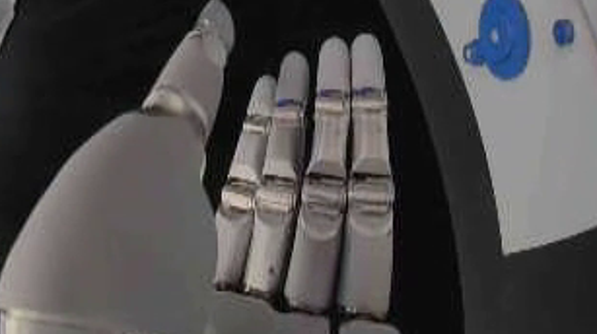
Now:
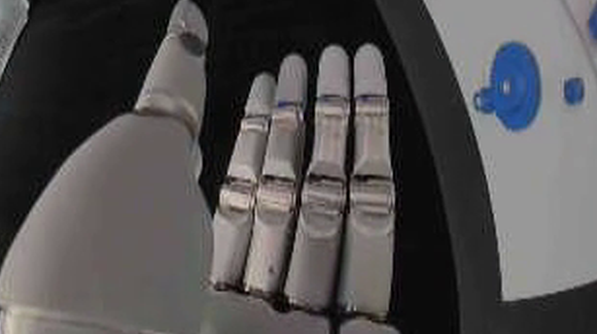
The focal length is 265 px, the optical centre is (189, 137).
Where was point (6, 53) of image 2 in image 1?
out of view
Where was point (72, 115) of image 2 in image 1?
[63, 106]
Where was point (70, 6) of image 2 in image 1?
out of view
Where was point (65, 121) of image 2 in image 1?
[56, 112]
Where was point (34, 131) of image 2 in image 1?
[26, 125]
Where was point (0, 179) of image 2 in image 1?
out of view
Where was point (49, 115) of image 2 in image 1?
[40, 108]
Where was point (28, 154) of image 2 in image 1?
[21, 149]
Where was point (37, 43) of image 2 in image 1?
[25, 38]
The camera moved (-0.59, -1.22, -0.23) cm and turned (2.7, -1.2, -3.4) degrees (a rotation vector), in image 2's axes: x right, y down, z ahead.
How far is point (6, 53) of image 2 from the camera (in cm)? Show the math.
In image 1: out of view, so can't triangulate
Depth by eye ~ 139.6 cm
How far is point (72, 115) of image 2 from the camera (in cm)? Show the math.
In image 1: (63, 106)
Lens distortion: too large to triangulate
Depth by eye ~ 100.3 cm
